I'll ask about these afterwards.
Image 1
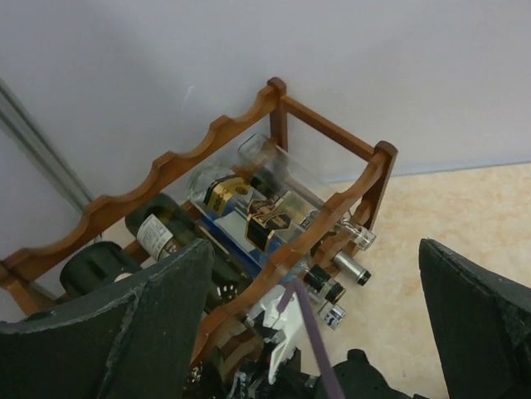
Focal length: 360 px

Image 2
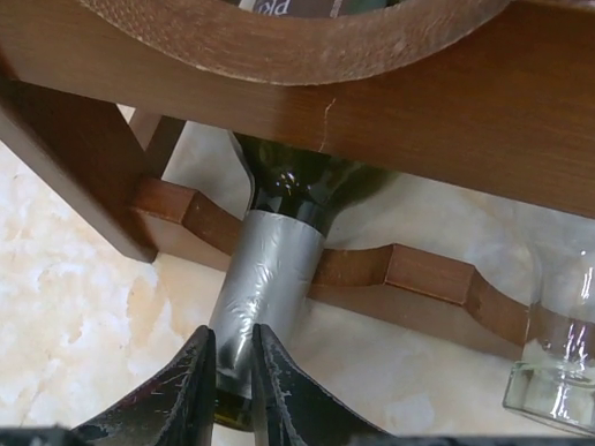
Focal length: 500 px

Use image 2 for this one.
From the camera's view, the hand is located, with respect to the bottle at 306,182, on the left.
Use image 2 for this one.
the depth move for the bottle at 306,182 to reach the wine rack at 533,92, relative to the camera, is closer
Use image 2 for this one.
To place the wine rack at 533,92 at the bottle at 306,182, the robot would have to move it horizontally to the left in the image.
